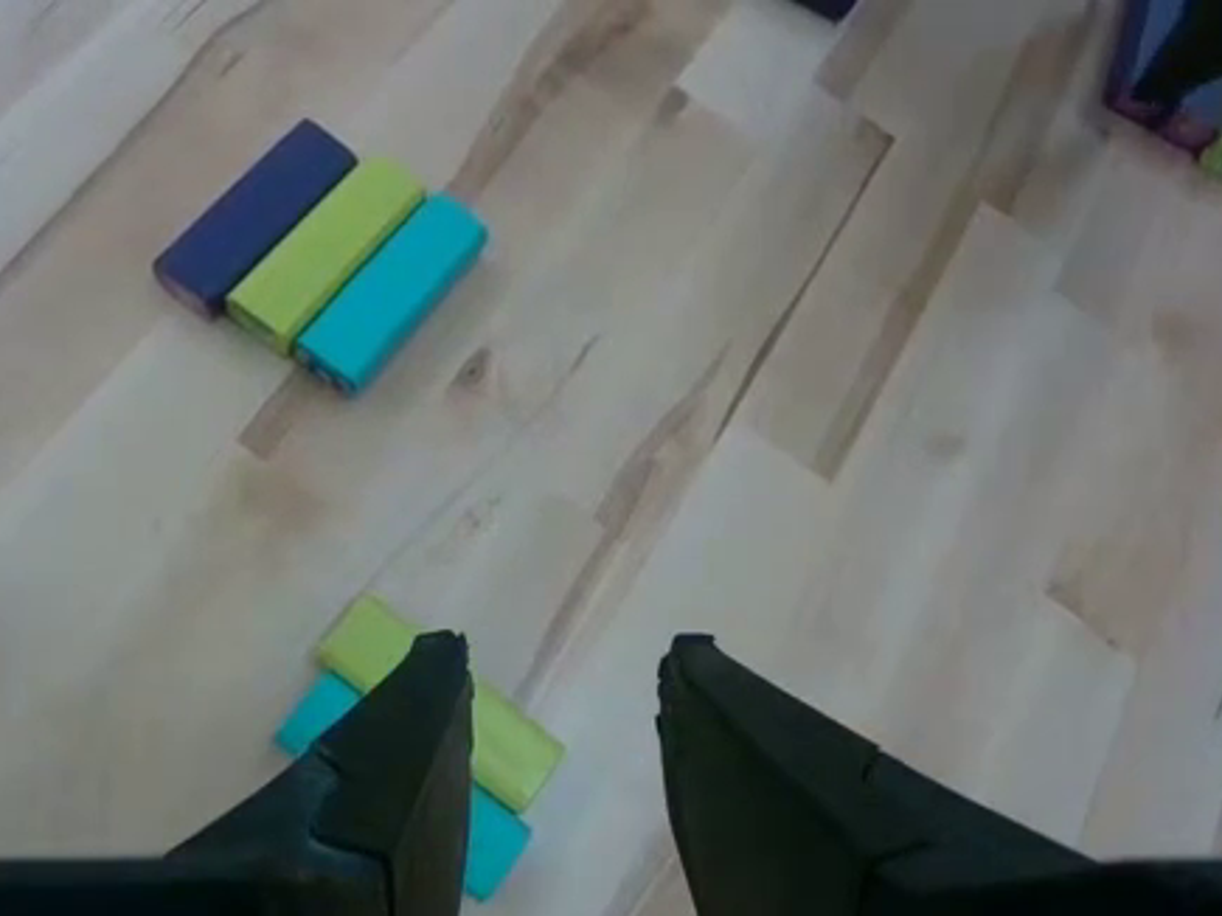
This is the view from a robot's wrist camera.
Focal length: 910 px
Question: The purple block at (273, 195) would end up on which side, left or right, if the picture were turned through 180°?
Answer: right

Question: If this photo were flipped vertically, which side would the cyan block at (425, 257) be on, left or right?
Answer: left

